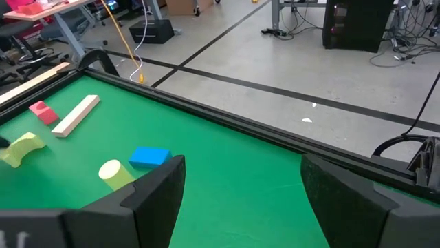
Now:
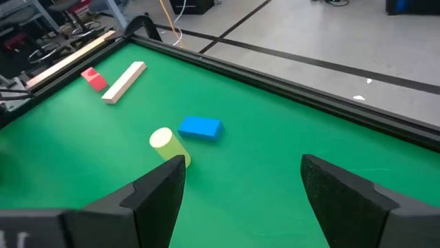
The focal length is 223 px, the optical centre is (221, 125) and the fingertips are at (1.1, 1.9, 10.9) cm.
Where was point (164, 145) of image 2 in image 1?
[112, 176]
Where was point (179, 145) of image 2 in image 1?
[128, 175]
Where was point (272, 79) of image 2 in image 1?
[221, 113]
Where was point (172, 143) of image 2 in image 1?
[120, 174]
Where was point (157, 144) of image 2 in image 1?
[106, 175]
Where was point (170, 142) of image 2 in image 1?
[118, 173]
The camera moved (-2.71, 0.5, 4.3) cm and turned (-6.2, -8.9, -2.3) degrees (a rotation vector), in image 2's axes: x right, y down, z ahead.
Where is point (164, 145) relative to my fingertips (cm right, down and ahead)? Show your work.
Same point in image 1: (112, 176)
Lens distortion: small
Corrected for the turn = (112, 176) rotated by (6.2, 8.9, 2.3) degrees = (152, 145)
Shift in x = 152 - 164 = -12 px
Pixels from centre = 152 - 221 = -69 px
Depth = (focal length * move right - pixels from centre * move ahead) / shift = (223 * (-2.71) - (-69) * 4.3) / (-12) = (-604.33 - (-296.7)) / (-12) = -307.63 / (-12) = 25.6 cm
Right of the camera = (x - centre x) * depth / focal length = (164 - 221) * 25.6 / 223 = -6.5 cm
Down from the camera = (y - centre y) * depth / focal length = (145 - 125) * 25.6 / 223 = 2.3 cm
Offset = (right, down, depth) - fingertips = (-6.5, 2.3, 25.6) - (1.1, 1.9, 10.9) = (-7.6, 0.4, 14.7) cm
Between the fingers? no
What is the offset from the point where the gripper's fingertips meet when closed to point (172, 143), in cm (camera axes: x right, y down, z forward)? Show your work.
Same point in image 1: (120, 174)
Lens distortion: small
Corrected for the turn = (120, 174) rotated by (6.2, 8.9, 2.3) degrees = (159, 144)
Shift in x = 159 - 172 = -13 px
Pixels from centre = 159 - 221 = -62 px
Depth = (focal length * move right - pixels from centre * move ahead) / shift = (223 * (-2.71) - (-62) * 4.3) / (-13) = (-604.33 - (-266.6)) / (-13) = -337.73 / (-13) = 26.0 cm
Right of the camera = (x - centre x) * depth / focal length = (172 - 221) * 26.0 / 223 = -5.7 cm
Down from the camera = (y - centre y) * depth / focal length = (143 - 125) * 26.0 / 223 = 2.1 cm
Offset = (right, down, depth) - fingertips = (-5.7, 2.1, 26.0) - (1.1, 1.9, 10.9) = (-6.8, 0.2, 15.1) cm
Between the fingers? no
